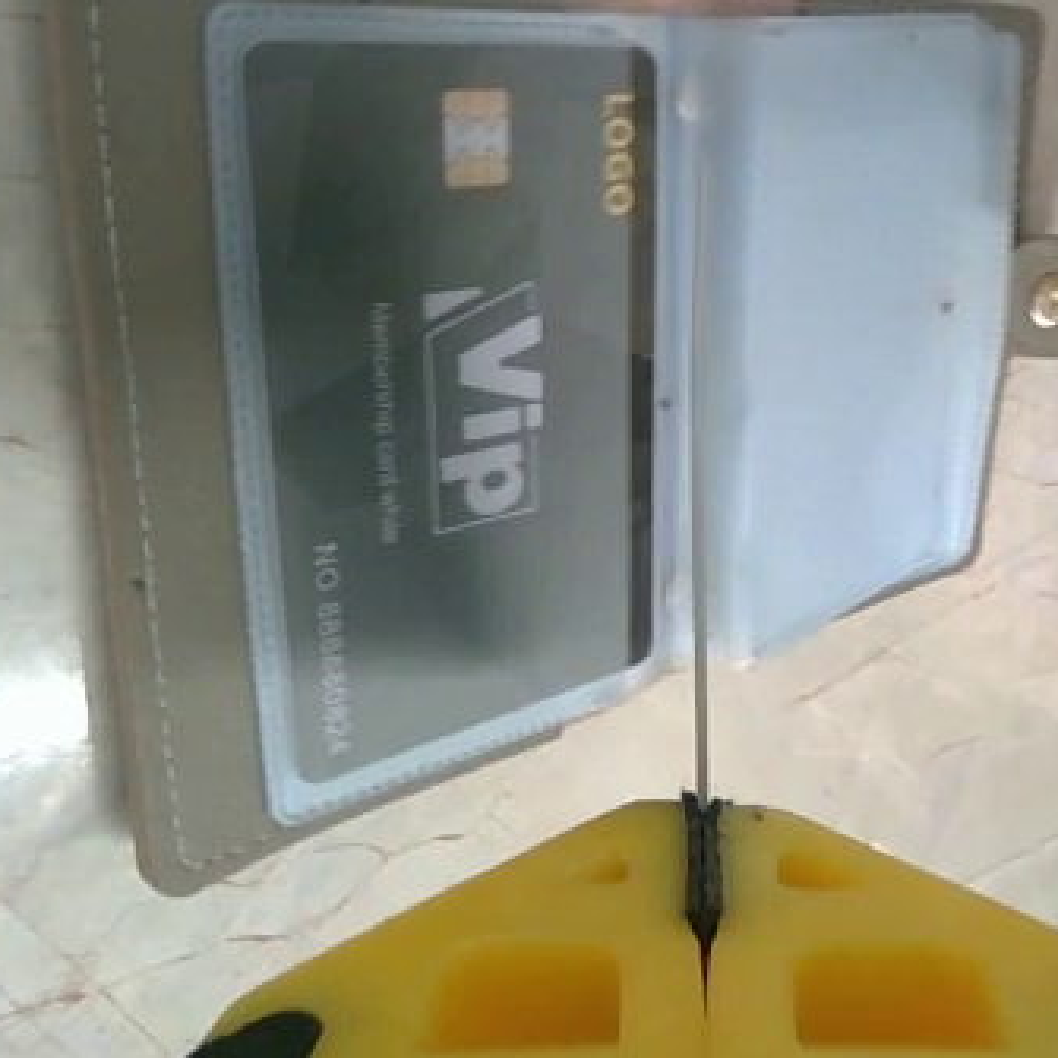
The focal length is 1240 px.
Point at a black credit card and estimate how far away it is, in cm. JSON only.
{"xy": [453, 197], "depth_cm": 14.3}
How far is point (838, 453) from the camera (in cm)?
19.7
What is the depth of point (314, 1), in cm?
13.1
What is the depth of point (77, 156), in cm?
11.9
